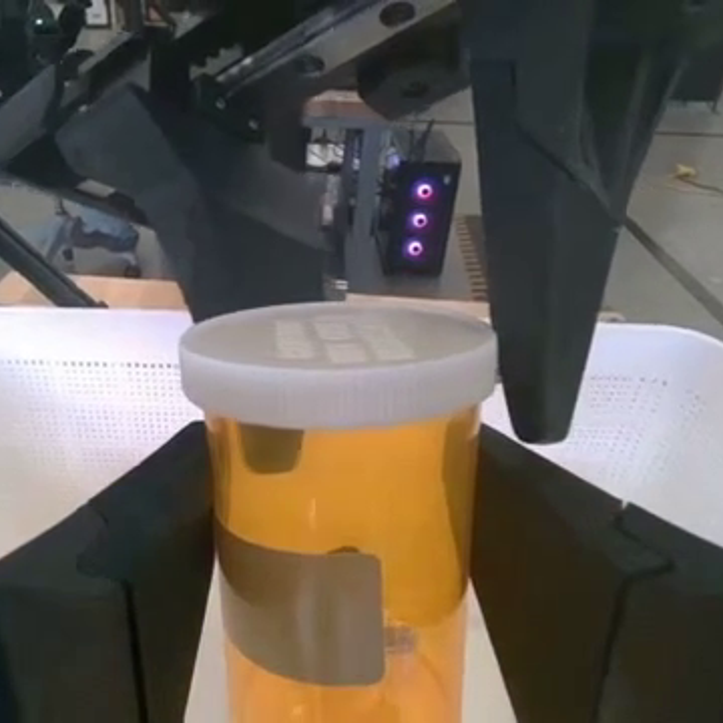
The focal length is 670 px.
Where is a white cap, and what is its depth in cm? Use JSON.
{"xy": [338, 366], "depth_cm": 8.2}
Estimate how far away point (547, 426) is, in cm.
11.2
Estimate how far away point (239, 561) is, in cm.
9.2
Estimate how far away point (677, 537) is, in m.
0.070
